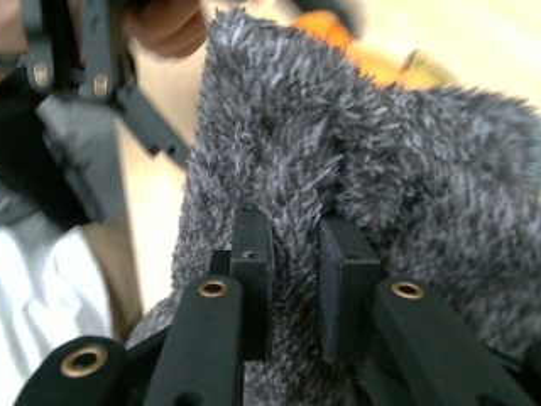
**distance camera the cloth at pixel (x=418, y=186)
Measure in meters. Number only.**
0.091

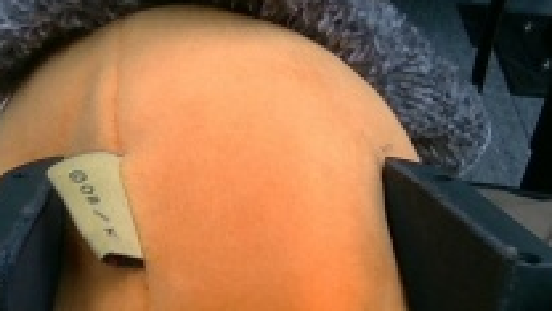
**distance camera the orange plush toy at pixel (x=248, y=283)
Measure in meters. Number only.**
0.081

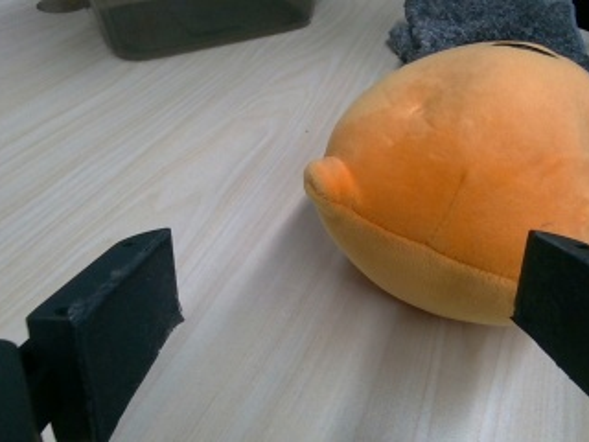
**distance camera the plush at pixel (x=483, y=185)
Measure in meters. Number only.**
0.130

